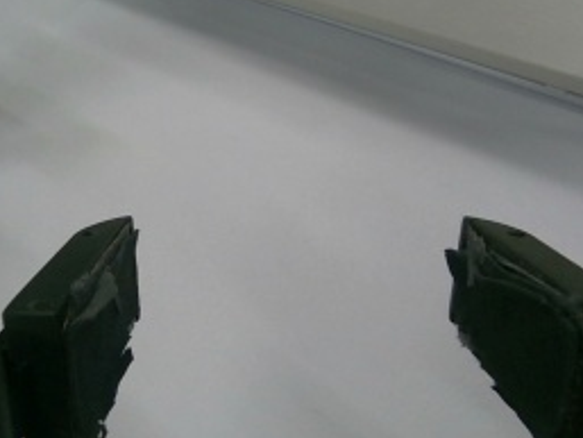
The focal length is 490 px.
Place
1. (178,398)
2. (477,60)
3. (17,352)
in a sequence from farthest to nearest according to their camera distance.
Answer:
(477,60), (178,398), (17,352)

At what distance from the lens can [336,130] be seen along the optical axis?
10.23 inches

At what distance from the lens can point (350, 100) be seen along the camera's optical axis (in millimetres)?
269

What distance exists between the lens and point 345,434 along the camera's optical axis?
0.592 feet

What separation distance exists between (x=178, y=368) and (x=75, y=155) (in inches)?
6.11

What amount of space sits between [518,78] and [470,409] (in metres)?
0.159

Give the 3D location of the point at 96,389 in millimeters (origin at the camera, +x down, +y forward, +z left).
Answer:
(27, 74, 30)

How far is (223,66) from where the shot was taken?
306 mm

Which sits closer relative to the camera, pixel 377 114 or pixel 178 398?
pixel 178 398

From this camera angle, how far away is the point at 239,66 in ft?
0.994

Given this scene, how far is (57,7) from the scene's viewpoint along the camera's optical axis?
1.268 ft

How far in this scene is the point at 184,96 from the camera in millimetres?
298

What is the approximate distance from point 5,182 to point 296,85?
0.605 ft

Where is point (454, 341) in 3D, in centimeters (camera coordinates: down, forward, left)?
(4.7, 19.2, -6.2)

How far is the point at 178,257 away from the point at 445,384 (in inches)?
5.11

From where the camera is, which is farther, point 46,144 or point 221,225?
point 46,144

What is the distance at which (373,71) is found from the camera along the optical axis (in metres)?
0.278

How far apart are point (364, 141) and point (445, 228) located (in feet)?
0.205

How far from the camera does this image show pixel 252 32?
31.8cm

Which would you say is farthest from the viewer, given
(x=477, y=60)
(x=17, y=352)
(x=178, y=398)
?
(x=477, y=60)

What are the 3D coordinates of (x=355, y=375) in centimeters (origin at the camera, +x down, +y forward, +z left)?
(6.0, 19.1, -2.4)

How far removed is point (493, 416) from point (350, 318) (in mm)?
61

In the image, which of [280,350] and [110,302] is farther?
[280,350]
